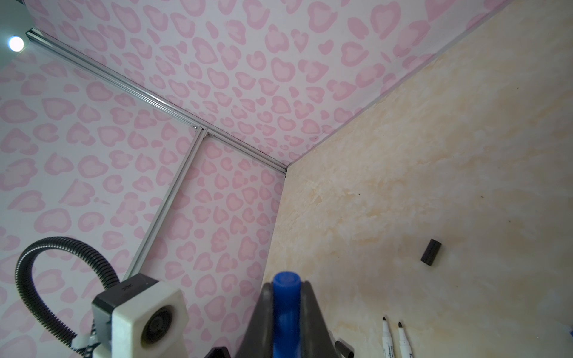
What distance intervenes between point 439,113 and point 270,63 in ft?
1.40

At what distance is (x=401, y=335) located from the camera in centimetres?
27.9

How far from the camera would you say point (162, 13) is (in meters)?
0.52

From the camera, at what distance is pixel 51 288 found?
524 millimetres

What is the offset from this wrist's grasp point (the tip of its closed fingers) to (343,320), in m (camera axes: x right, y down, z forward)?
(0.110, 0.195, 0.280)

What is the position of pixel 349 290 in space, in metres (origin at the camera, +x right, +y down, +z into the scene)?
(0.124, 0.200, 0.388)

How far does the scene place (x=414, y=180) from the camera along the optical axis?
1.182 feet

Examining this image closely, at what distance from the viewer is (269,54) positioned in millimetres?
546

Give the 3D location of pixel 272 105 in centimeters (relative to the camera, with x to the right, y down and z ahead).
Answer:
(-4.2, -24.0, 68.9)

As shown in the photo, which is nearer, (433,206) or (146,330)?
(146,330)

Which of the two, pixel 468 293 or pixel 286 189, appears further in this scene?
pixel 286 189

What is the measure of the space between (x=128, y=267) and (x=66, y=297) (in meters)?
0.14

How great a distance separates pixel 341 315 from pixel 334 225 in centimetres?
18.0

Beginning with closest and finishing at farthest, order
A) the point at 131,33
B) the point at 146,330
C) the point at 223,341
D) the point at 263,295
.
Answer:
the point at 263,295, the point at 146,330, the point at 131,33, the point at 223,341

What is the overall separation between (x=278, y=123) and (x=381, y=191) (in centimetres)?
45.9

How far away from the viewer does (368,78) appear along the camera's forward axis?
534 mm

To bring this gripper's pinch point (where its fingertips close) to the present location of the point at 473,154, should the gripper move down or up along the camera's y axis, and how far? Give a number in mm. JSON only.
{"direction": "up", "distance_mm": 85}

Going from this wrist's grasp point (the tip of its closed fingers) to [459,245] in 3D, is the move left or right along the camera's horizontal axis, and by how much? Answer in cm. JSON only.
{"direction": "right", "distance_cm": 23.5}

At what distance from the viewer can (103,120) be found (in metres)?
0.68

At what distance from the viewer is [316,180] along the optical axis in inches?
25.78

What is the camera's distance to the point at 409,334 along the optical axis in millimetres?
278

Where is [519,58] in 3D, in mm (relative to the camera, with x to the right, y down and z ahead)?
(341, -165, 291)

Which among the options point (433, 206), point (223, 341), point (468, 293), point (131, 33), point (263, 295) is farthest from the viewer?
point (223, 341)

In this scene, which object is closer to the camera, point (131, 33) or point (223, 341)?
point (131, 33)

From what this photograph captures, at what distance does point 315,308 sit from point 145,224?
0.76 m

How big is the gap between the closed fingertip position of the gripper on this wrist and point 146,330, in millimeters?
85

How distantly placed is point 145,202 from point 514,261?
86.3cm
